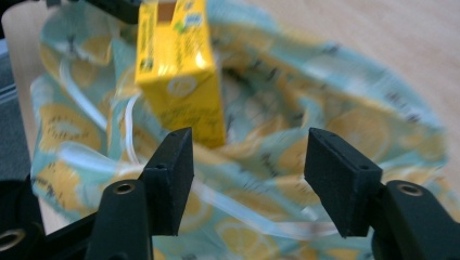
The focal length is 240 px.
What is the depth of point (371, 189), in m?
0.069
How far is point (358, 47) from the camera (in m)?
0.266
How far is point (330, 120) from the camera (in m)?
0.193
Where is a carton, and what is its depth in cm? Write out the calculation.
Pixel: (179, 69)
Opposite edges: (135, 78), (216, 70)
Size in the image = √((216 - 135)² + (78 - 70)²) = 81 px
Actual size ≈ 4.3 cm
Distance = focal length · actual size / size in the image = 240 · 4.3 / 81 = 12.7 cm
